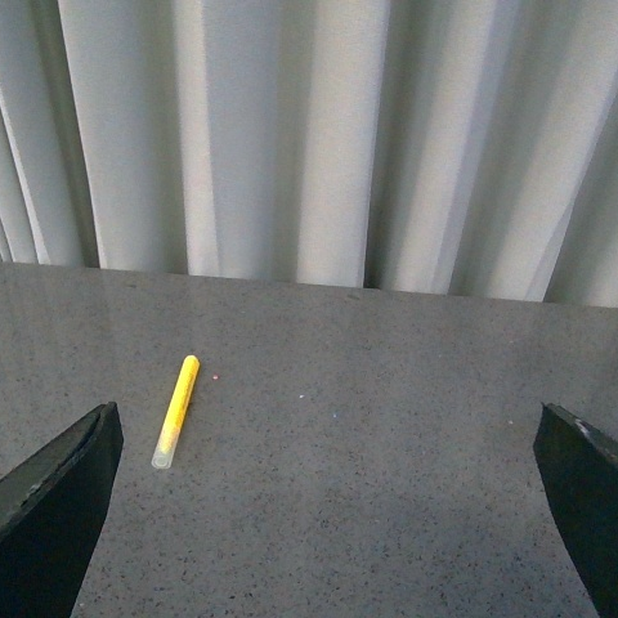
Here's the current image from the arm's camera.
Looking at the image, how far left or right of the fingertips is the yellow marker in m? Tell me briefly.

Something like 0.097 m left.

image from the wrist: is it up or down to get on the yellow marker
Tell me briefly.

Go down to aim at the yellow marker.

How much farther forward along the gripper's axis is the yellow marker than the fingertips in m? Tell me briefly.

Approx. 0.230 m.

